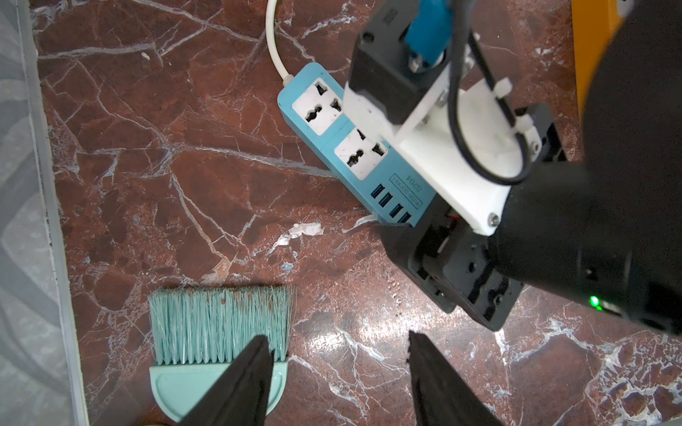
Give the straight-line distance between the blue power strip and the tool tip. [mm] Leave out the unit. 131
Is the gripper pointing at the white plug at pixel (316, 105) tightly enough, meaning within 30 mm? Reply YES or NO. NO
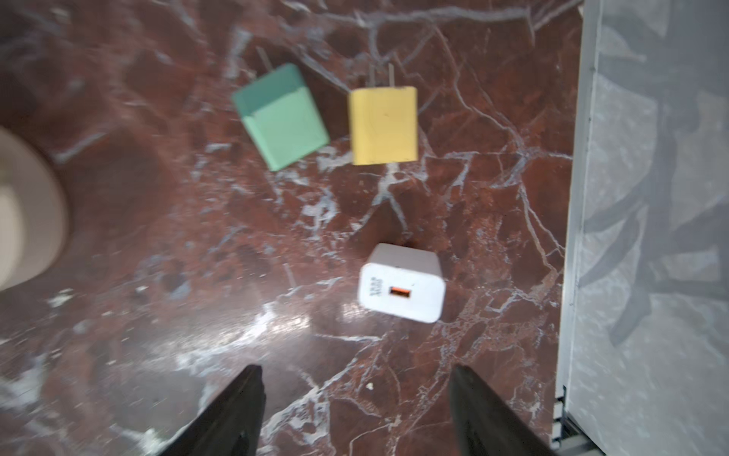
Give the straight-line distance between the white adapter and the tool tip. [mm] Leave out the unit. 70
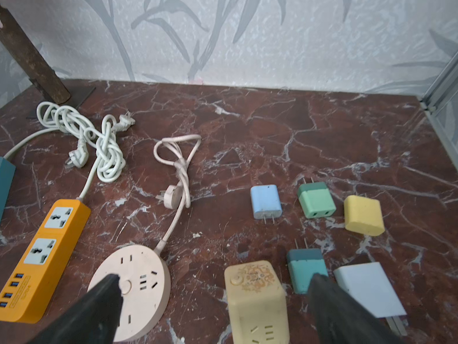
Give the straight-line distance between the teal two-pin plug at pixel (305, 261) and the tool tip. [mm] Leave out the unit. 201
